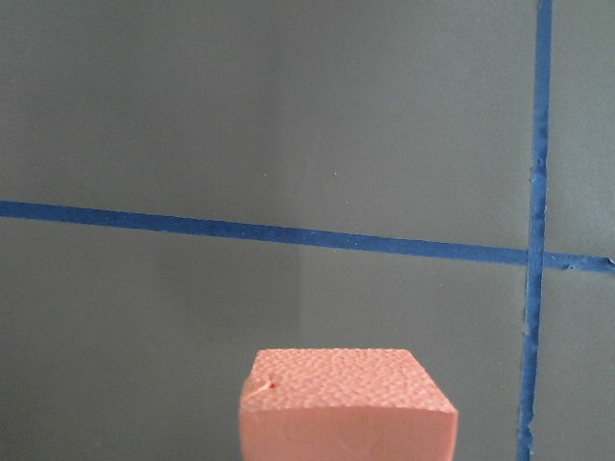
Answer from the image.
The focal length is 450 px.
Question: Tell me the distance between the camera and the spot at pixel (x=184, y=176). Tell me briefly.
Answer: Roughly 27.7 centimeters from the viewpoint.

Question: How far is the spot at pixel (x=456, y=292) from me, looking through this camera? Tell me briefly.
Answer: Estimated at 27.8 centimeters.

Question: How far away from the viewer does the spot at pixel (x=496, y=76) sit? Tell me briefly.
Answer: 28.4 centimeters from the camera.

